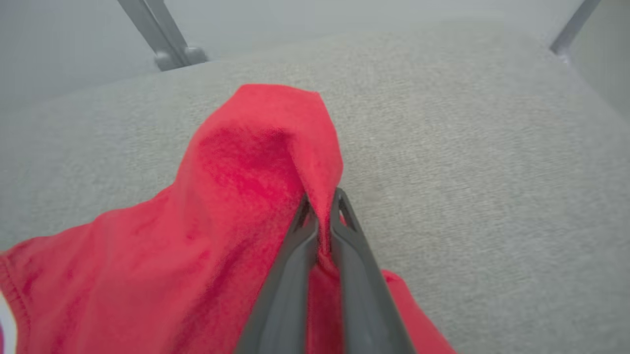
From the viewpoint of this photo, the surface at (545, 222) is 6.1 in away.
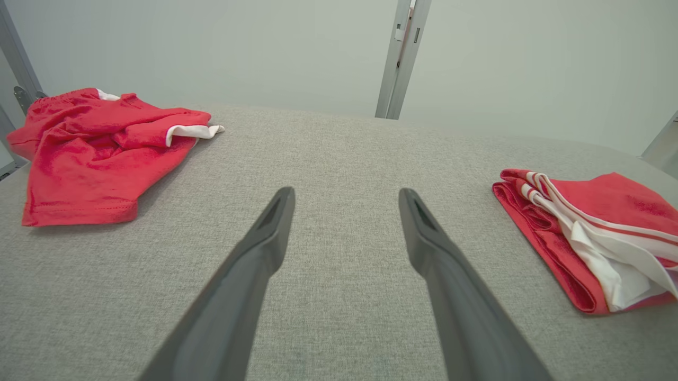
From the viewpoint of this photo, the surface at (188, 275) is 7.3 in away.
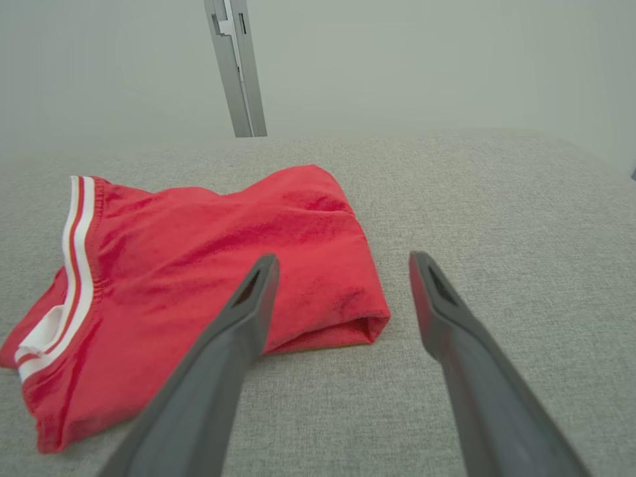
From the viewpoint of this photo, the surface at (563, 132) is 29.0 in away.
